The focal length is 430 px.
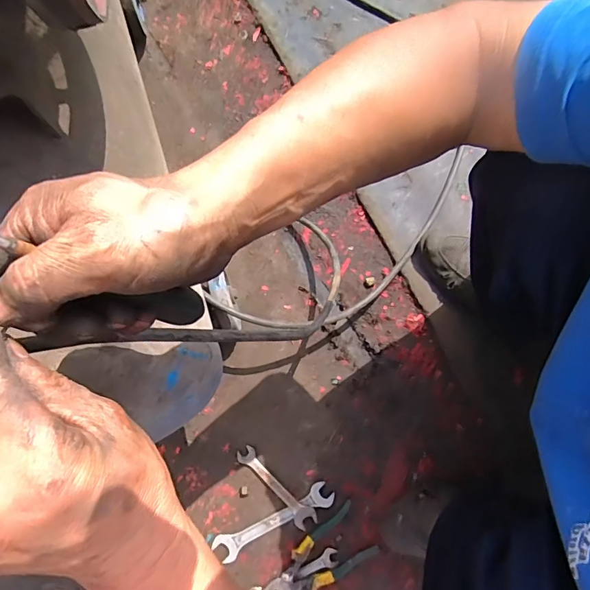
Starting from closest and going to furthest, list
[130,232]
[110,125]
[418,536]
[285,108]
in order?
[130,232] < [285,108] < [110,125] < [418,536]

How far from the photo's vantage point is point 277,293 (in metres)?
0.748

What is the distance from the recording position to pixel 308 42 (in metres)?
0.860

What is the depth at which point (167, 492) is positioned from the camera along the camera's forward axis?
211 millimetres

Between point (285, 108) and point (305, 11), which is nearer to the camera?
point (285, 108)

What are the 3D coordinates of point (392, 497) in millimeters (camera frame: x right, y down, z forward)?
(149, 308, 661)

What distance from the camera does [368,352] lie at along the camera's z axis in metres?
0.720

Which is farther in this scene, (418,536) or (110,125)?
(418,536)

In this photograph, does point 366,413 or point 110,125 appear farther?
point 366,413

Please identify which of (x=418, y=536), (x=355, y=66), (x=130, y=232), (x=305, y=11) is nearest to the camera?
(x=130, y=232)

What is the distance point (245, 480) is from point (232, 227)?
55.8 cm

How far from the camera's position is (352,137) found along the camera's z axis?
0.856 ft

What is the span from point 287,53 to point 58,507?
0.900 metres

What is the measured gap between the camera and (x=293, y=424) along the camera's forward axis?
27.42 inches

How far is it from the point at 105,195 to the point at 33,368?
0.084 meters

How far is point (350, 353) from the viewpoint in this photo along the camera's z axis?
721 mm

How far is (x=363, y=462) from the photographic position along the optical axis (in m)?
0.677

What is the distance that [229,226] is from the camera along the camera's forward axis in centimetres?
22.3

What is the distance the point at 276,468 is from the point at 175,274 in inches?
21.79

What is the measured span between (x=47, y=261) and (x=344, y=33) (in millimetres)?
896

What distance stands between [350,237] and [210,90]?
413 millimetres

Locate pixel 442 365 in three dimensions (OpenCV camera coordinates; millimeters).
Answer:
(241, 115, 706)

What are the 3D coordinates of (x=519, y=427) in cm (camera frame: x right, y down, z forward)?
(34.6, 20.4, 66.8)
